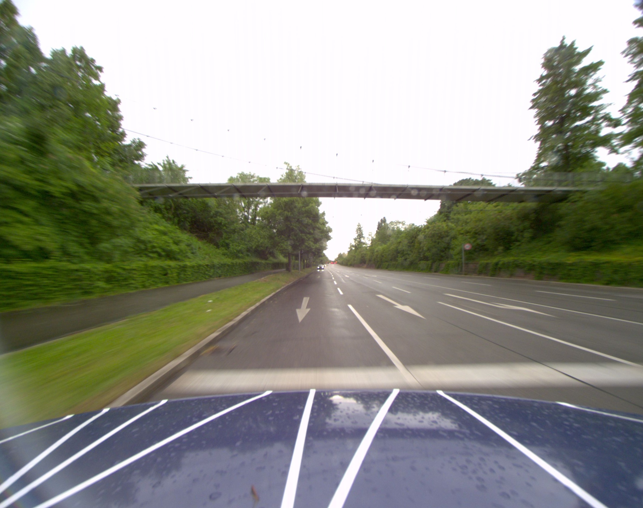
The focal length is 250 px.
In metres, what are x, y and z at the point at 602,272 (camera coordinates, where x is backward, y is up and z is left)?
(-13.20, -0.97, -14.38)

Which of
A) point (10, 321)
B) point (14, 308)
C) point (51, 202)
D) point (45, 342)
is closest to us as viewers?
point (45, 342)

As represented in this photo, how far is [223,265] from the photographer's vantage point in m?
19.2

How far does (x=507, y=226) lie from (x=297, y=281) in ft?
62.5

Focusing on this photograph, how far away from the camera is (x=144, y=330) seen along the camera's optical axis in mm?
5573

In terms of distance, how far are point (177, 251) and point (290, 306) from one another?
8922mm

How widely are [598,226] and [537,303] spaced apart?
8.98 m

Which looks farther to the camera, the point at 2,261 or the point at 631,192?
the point at 631,192

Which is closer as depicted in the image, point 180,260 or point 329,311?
point 329,311

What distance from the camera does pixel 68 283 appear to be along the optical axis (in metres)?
7.97

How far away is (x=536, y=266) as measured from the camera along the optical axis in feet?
55.2

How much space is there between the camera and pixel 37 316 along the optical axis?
643cm

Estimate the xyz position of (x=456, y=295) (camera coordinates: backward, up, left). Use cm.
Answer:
(-1220, -203, -652)

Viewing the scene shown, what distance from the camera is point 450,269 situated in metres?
26.8

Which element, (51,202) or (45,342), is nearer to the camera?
(45,342)

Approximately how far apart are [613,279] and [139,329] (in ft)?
64.6

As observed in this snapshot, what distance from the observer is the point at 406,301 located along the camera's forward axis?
34.3 ft

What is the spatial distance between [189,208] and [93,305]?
865 inches

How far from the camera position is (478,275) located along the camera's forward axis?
2268 cm

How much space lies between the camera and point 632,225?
14205mm

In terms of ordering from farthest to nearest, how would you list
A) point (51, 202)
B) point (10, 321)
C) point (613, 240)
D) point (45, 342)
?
point (613, 240) > point (51, 202) > point (10, 321) > point (45, 342)

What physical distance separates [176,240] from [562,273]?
973 inches

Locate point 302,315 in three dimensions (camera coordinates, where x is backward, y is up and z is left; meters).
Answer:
(-8.03, -2.02, 0.66)
